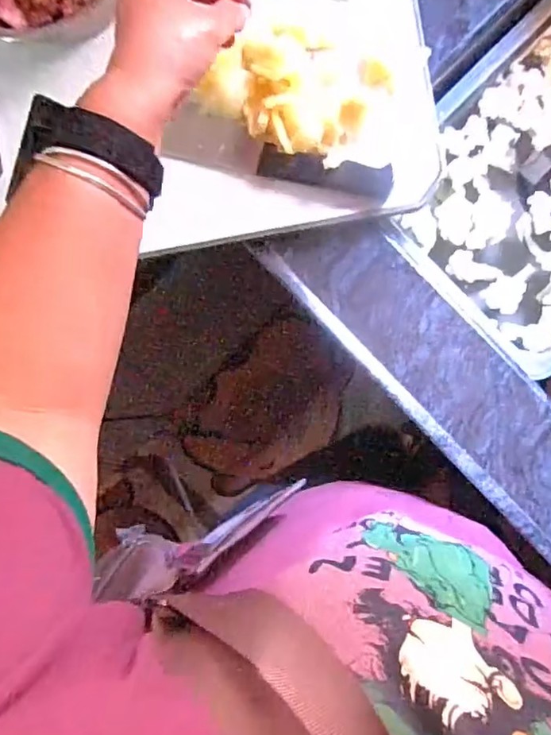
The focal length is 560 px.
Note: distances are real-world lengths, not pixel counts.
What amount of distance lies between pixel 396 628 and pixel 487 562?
142mm

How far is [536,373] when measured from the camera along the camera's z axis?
467 millimetres

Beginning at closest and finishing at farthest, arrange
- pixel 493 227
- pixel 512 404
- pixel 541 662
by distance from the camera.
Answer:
1. pixel 541 662
2. pixel 512 404
3. pixel 493 227

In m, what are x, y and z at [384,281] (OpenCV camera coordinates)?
(0.096, -0.072, 0.471)

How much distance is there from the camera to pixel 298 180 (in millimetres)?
477

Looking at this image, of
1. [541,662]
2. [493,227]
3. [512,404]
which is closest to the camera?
[541,662]

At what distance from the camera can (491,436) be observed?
45.0 centimetres

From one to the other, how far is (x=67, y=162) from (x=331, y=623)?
27.2 cm

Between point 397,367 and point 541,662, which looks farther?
point 397,367

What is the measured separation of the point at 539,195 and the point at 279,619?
44.2 centimetres

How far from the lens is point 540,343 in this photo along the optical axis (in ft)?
1.588

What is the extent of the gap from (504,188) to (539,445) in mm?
239

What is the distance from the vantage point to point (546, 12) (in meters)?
0.478

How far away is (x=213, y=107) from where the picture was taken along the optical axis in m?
0.489

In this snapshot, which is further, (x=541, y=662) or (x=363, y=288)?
(x=363, y=288)

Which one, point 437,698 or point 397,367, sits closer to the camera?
point 437,698

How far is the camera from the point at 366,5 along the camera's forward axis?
468 millimetres

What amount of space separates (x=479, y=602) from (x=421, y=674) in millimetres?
83

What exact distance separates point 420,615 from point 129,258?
0.254m

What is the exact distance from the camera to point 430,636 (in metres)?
0.218

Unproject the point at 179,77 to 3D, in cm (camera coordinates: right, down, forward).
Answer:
(-5.3, -16.8, 35.2)

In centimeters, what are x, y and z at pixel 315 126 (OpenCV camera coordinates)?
(3.6, -19.3, 46.5)

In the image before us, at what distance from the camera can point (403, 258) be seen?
468mm
